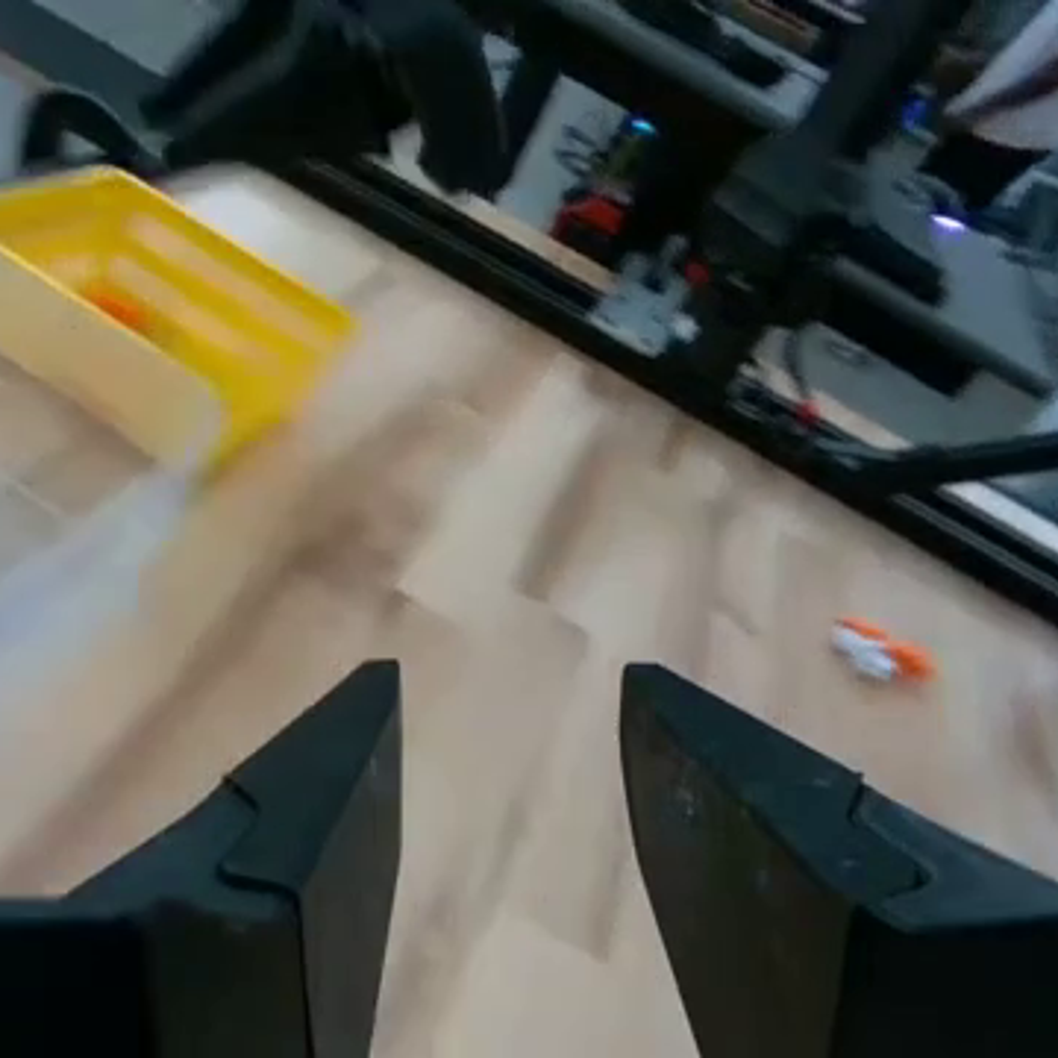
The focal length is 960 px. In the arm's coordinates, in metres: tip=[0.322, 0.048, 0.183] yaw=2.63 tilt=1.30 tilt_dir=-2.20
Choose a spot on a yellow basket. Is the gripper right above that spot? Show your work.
Yellow basket: pixel (77, 239)
Spot straight below the gripper: below the picture
Error right in the picture: about -0.138 m
Error up in the picture: about 0.380 m
Picture right, in the arm's axes = (cos(yaw), sin(yaw)) = (cos(2.63), sin(2.63)) = (-0.872, 0.490)
Picture up, in the arm's axes = (-sin(yaw), cos(yaw)) = (-0.490, -0.872)
Move = error right * picture right + error up * picture up = -0.138 * (-0.872, 0.490) + 0.380 * (-0.490, -0.872) = (-0.066, -0.399) m
Target = tip + move = (0.322, 0.048) + (-0.066, -0.399) = (0.256, -0.351) m
Length of the move = sqrt((-0.066)^2 + (-0.399)^2) = 0.404 m
Lined up (within 0.02 m)? 0.404 >= 0.02, so no
